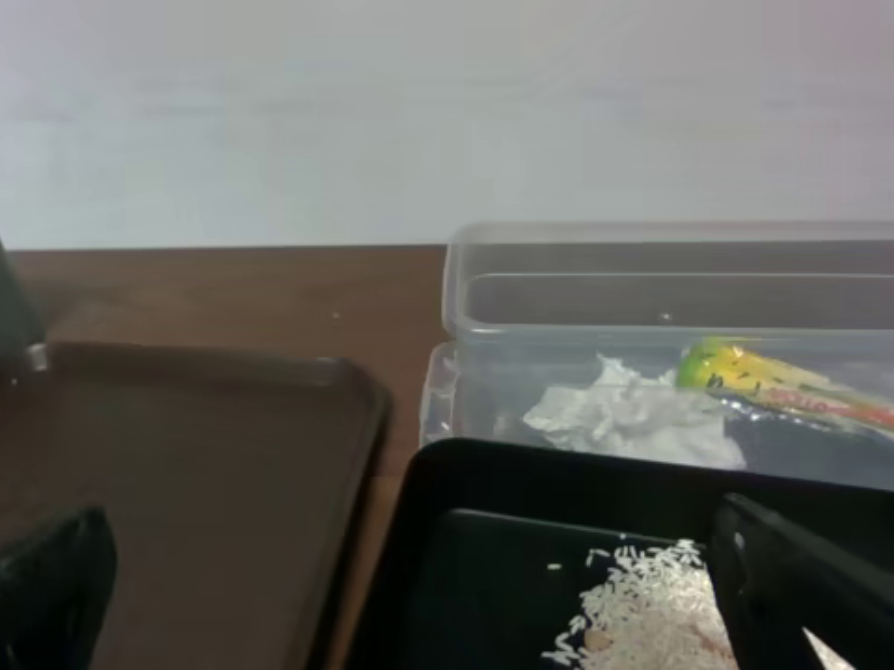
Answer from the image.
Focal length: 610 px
How far is the black tray seen at x=505, y=510 from me, looking through this camera in centimeters? About 30.6 centimetres
What lateral offset separates the black tray seen at x=505, y=510 from the gripper's fingertips in centimeters? Right 5.3 centimetres
